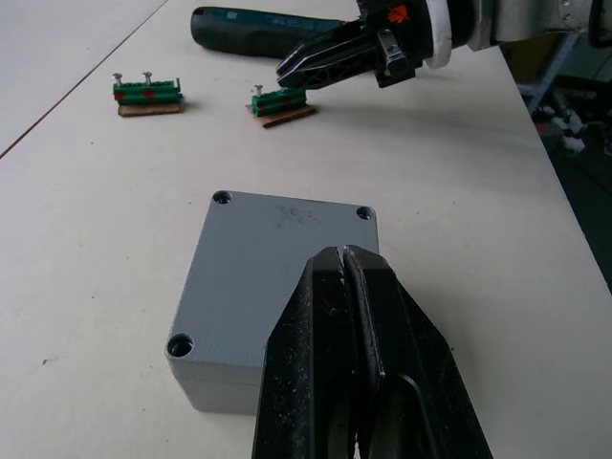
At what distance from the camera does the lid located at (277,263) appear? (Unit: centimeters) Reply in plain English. Relative to the camera, the lid located at (277,263) sits at a depth of 14.5 cm.
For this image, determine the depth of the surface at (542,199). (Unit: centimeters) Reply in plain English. Along the camera's viewing axis, the surface at (542,199) is 26.7 cm out.
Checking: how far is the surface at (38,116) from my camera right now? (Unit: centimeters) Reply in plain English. The z-distance from the camera to the surface at (38,116) is 27.3 cm.
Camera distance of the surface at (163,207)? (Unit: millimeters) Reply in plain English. The estimated depth of the surface at (163,207) from the camera is 229 mm.
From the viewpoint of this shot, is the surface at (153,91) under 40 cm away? yes
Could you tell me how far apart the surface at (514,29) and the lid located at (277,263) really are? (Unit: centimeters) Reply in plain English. The segment joining the surface at (514,29) and the lid located at (277,263) has a length of 21.6 cm.
